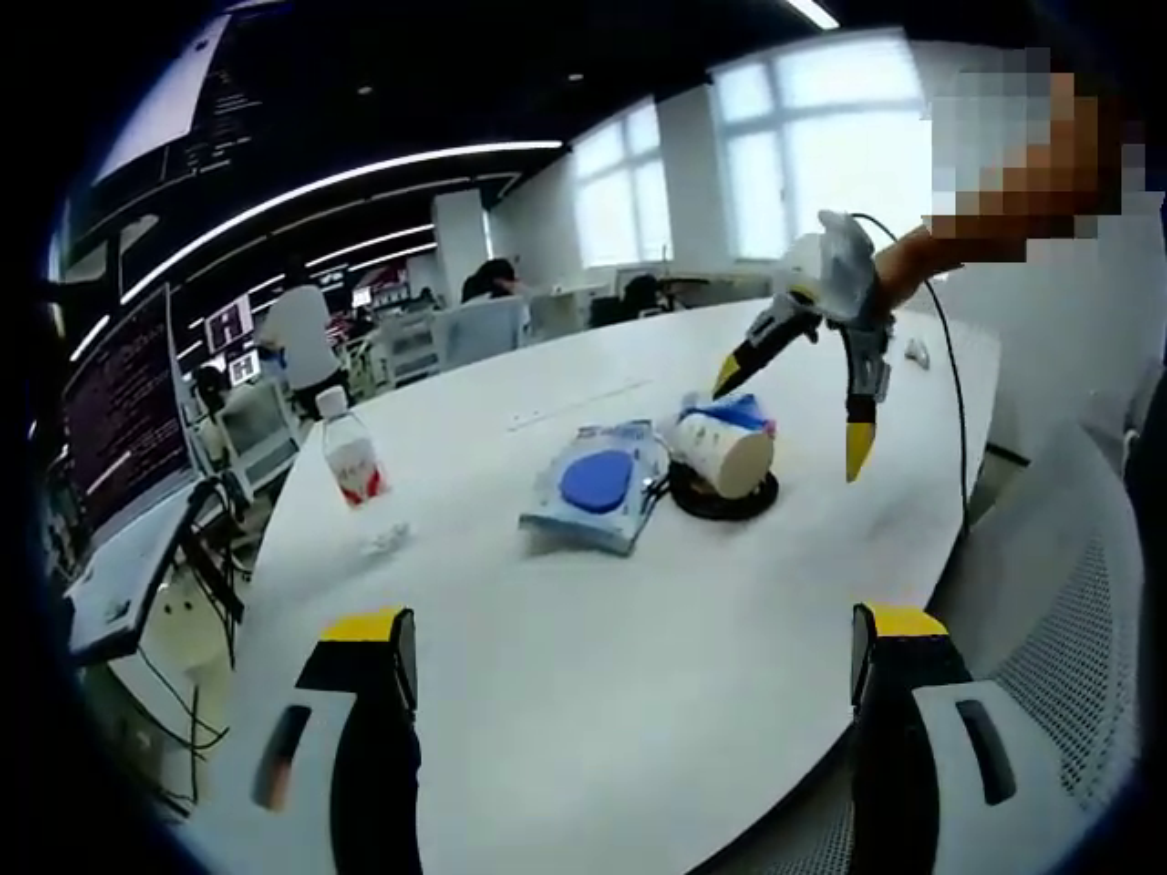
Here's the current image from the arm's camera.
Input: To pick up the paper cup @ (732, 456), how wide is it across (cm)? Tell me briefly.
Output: Somewhere near 5.8 centimeters.
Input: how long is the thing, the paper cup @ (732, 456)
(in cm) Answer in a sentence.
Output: It measures roughly 9.6 centimeters.
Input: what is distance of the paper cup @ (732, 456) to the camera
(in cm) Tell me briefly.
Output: Approximately 32.5 centimeters.
